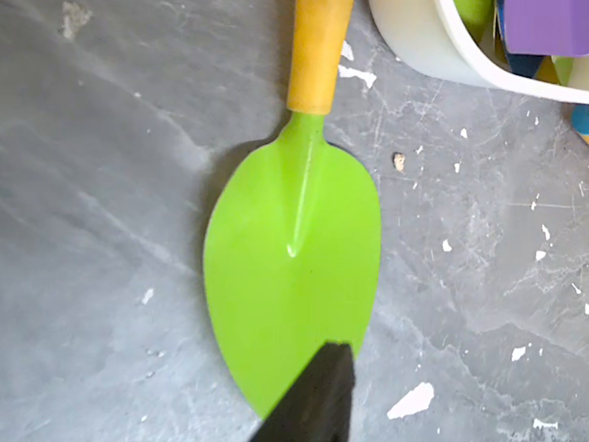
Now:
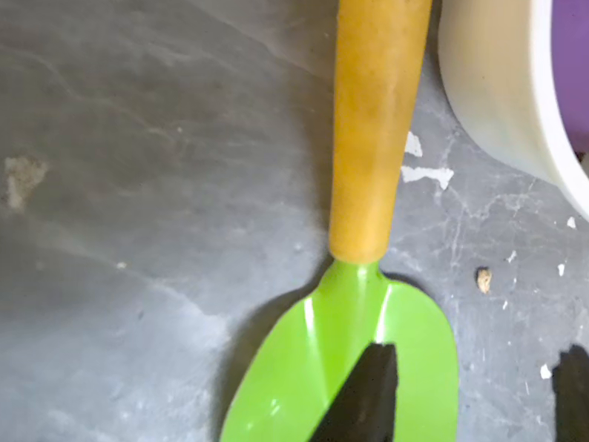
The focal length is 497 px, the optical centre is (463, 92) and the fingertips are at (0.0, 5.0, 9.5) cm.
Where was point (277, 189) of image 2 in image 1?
[249, 63]
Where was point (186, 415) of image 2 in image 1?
[179, 219]
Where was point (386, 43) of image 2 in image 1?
out of view
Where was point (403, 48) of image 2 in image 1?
out of view
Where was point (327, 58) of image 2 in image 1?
out of view
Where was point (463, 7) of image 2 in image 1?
out of view
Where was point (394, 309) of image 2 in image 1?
[331, 162]
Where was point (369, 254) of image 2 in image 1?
[318, 107]
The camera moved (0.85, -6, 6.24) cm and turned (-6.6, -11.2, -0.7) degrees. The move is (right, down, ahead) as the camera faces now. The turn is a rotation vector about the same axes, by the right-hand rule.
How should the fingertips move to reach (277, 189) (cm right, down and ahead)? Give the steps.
In image 1: (249, 63)
Lens distortion: small
Without the rotation = (249, 63) rotated by (6.6, 11.2, 0.7) degrees = (355, 6)
Disparity in y = 6 - 189 = -183 px
Pixels from centre = 6 - 92 = -86 px
Depth = (focal length · move down - pixels from centre · move ahead) / disparity = (497 · (-6) - (-86) · 6.24) / (-183) = (-2982 - (-536.64)) / (-183) = -2445.36 / (-183) = 13.4 cm
Right of the camera ≈ -5.0 cm
Down from the camera ≈ 2.4 cm
From the fingertips = (right, down, depth) - fingertips = (-5.0, 2.4, 13.4) - (0.0, 5.0, 9.5) = (-5.0, -2.6, 3.9) cm
Would the fingertips close on that exact spot? no
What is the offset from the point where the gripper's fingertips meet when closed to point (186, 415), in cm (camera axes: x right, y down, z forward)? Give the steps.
In image 1: (179, 219)
Lens distortion: small
Without the rotation = (179, 219) rotated by (6.6, 11.2, 0.7) degrees = (300, 149)
Disparity in y = 149 - 415 = -266 px
Pixels from centre = 149 - 92 = 57 px
Depth = (focal length · move down - pixels from centre · move ahead) / disparity = (497 · (-6) - 57 · 6.24) / (-266) = (-2982 - 355.68) / (-266) = -3337.68 / (-266) = 12.5 cm
Right of the camera ≈ -6.9 cm
Down from the camera ≈ 7.6 cm
From the fingertips = (right, down, depth) - fingertips = (-6.9, 7.6, 12.5) - (0.0, 5.0, 9.5) = (-6.9, 2.6, 3.0) cm
Would the fingertips close on that exact spot? no
